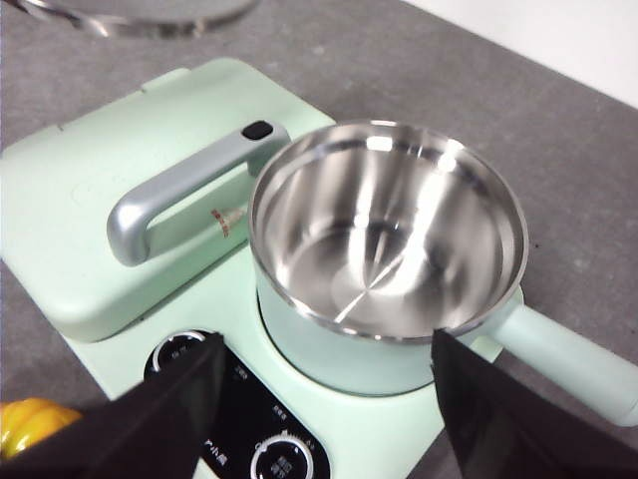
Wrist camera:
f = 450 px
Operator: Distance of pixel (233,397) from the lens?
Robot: Around 269 millimeters
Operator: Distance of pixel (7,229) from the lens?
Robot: Around 293 millimeters
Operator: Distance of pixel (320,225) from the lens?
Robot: Around 321 millimeters
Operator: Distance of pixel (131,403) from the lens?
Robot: Around 85 millimeters
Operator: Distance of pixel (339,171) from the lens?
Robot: Around 309 millimeters
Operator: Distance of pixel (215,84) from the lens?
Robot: Around 398 millimeters
